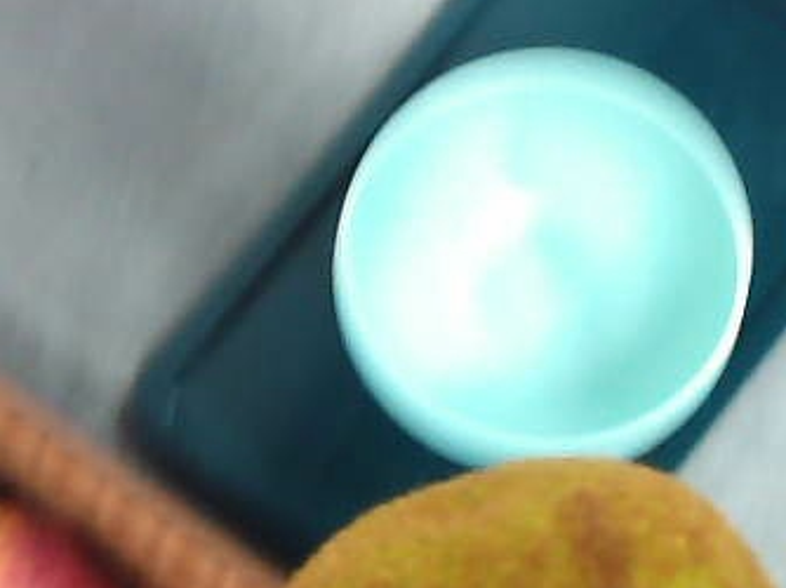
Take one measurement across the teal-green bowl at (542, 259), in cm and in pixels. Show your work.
Physical size ≈ 12.5 cm
Edges: (335, 256), (749, 256)
Size in the image = 749 - 335 = 414 px
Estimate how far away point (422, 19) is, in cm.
38.7
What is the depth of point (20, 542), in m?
0.303
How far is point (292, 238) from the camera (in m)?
0.374
